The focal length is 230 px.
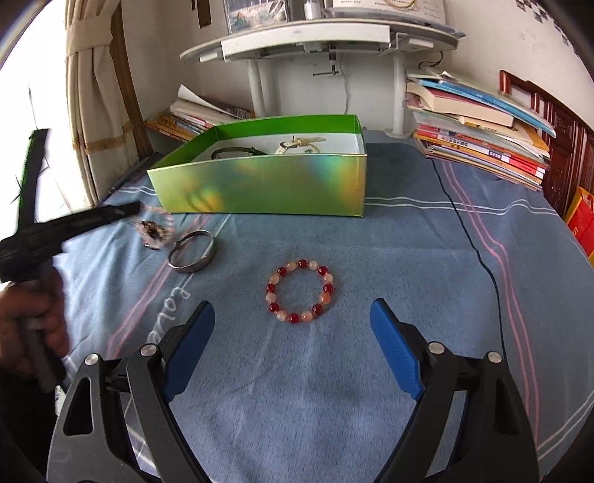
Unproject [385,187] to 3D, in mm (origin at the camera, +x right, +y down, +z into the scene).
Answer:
(126, -74, 289)

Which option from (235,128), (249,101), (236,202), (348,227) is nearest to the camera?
(348,227)

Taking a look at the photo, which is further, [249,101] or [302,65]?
[249,101]

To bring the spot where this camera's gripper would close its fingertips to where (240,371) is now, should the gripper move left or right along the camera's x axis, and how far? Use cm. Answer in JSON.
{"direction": "left", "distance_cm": 3.8}

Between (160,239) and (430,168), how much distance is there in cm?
41.3

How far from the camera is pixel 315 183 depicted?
227 mm

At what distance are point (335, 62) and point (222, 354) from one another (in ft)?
1.947

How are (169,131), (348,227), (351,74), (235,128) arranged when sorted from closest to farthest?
(348,227), (235,128), (351,74), (169,131)

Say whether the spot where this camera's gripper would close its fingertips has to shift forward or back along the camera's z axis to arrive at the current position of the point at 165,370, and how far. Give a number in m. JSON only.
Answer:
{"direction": "back", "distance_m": 0.069}

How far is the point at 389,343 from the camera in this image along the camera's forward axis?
0.085m

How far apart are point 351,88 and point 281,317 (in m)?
0.568

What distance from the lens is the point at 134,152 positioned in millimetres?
451

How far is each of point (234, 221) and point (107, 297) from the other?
18.2cm

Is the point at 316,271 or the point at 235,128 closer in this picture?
the point at 316,271

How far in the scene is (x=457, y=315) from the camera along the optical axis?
14.2 centimetres

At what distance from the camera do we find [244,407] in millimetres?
116

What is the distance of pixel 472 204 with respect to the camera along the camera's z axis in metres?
0.243

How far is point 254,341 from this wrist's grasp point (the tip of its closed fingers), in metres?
0.053

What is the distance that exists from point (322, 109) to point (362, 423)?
2.090 ft

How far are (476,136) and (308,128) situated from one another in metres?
0.308

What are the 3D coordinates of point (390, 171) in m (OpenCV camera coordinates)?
(0.150, -0.108, 0.319)

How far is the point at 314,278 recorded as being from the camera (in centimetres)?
19.2

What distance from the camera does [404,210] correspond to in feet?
0.812

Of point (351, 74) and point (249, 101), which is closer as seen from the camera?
point (351, 74)

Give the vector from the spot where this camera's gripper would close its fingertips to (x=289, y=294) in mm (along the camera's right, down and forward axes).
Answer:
(-5, 6, 53)

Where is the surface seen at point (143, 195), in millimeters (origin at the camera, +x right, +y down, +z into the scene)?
(-291, -89, 367)

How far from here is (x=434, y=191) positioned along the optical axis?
271 mm
